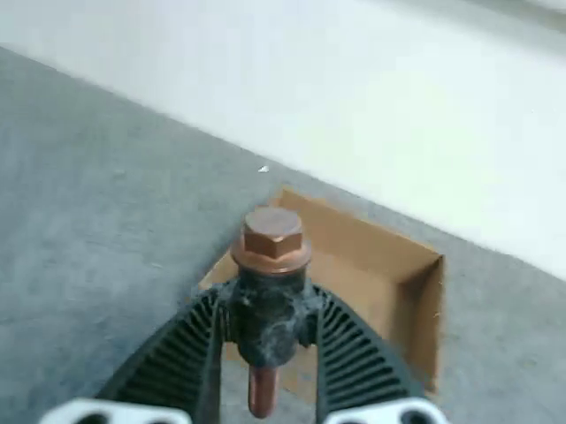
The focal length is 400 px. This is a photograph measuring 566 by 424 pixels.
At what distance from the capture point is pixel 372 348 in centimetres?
9.3

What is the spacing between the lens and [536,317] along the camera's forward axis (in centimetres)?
39.6

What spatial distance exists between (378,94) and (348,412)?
40.4 centimetres

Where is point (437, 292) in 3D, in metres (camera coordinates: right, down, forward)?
(0.110, 0.061, 0.306)

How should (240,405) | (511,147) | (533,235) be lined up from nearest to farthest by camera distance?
(240,405), (511,147), (533,235)

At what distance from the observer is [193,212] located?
39.4 centimetres

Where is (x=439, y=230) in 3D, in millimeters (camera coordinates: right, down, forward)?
(177, 22, 486)

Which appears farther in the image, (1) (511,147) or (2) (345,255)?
(1) (511,147)

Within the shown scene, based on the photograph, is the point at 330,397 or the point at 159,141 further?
the point at 159,141

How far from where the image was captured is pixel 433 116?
42.5 cm

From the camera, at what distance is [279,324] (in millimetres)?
101

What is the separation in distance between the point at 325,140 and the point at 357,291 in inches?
7.87

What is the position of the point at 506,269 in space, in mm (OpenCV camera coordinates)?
(241, 65, 454)

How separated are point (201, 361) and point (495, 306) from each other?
1.248 feet

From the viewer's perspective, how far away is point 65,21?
525 mm

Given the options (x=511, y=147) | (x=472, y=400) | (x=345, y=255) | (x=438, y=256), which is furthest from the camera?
(x=511, y=147)

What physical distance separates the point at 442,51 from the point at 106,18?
0.406 metres

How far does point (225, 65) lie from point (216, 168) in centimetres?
12.4

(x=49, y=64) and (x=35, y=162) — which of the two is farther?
(x=49, y=64)

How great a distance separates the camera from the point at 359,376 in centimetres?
8.5

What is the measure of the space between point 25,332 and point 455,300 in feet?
1.152

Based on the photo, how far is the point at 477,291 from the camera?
407 millimetres

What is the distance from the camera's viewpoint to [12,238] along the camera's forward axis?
31.0 cm
